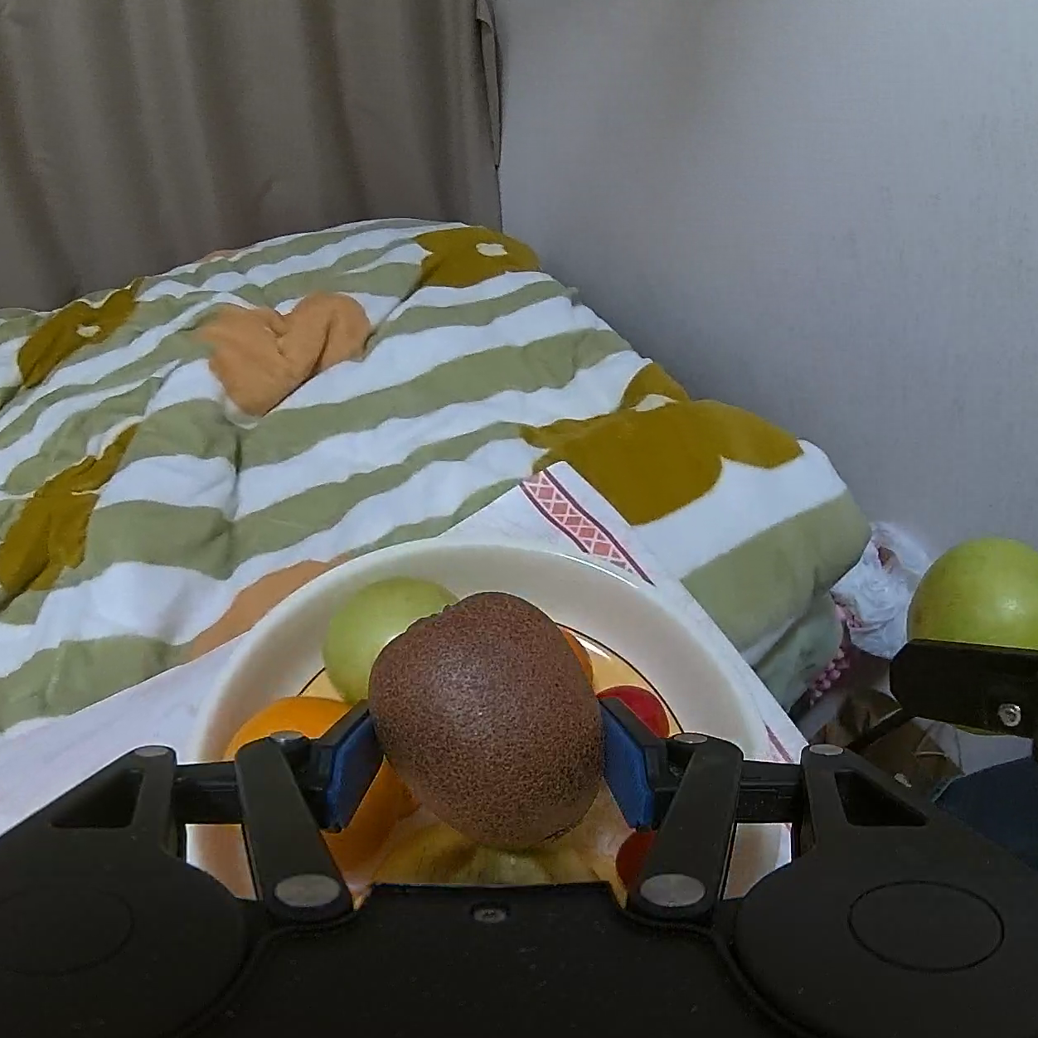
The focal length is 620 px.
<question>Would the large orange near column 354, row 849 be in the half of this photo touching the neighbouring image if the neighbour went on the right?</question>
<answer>no</answer>
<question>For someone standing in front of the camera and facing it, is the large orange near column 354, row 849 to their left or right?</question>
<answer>right</answer>
